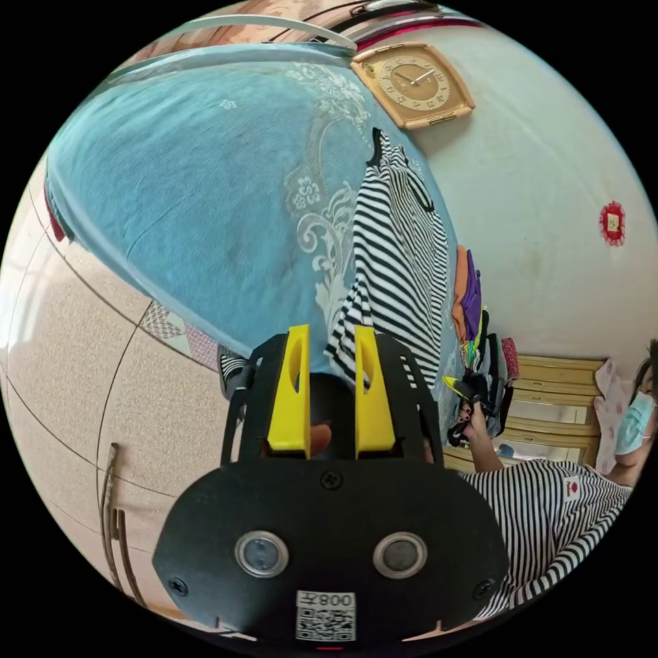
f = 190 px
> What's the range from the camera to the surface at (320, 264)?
~8.5 inches
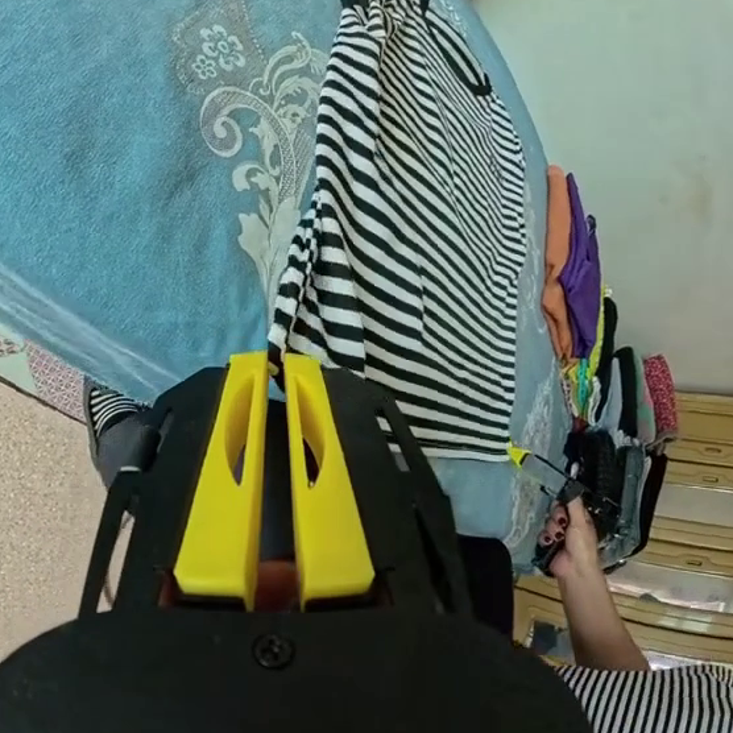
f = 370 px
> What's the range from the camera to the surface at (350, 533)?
~2.8 inches
